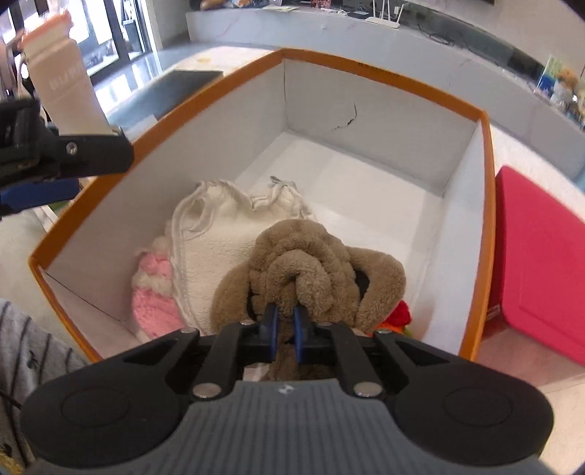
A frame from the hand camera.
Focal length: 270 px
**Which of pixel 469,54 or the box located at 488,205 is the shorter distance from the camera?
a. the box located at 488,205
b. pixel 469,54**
a.

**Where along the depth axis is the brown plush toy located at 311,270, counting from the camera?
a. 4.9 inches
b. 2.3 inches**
a.

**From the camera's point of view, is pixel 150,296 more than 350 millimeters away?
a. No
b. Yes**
a.

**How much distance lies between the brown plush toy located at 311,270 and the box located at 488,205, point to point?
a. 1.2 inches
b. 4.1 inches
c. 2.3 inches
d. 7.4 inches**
b.

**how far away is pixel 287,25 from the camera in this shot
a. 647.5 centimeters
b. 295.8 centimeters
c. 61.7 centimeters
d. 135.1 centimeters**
d.

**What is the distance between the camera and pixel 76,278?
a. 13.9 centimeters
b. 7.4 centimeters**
a.

